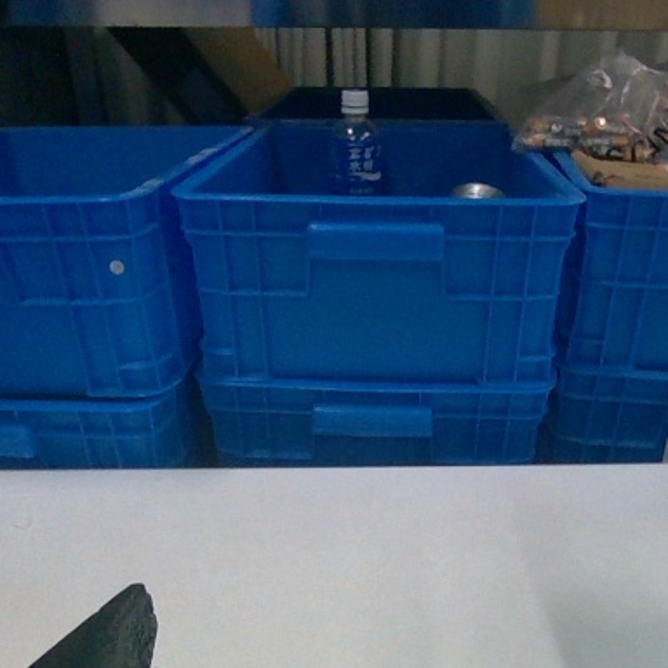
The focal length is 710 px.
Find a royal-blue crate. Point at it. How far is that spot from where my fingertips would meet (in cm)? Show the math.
Where the fingertips would meet: at (448, 595), depth: about 10.0 cm
Royal-blue crate: at (414, 286), depth: about 56.3 cm
Forward = object depth - fingertip depth = 56.3 - 10.0 = 46.3 cm
Right of the fingertips: about 1.4 cm
Down from the fingertips: about -14.2 cm
Distance = sqrt(forward^2 + right^2 + down^2) = sqrt(46.3^2 + 1.4^2 + (-14.2)^2) = 48.4 cm
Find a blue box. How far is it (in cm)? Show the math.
Pixel: (326, 425)
Opposite edges: (212, 419), (537, 426)
Size in pixels = sqrt((537 - 212)^2 + (426 - 419)^2) = 325 px
Physical size: about 29.1 cm
Distance from the camera = focal length * physical size / size in pixels = 710 * 29.1 / 325 = 63.6 cm
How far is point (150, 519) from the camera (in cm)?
53.2
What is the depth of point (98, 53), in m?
1.132
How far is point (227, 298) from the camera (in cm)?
57.5
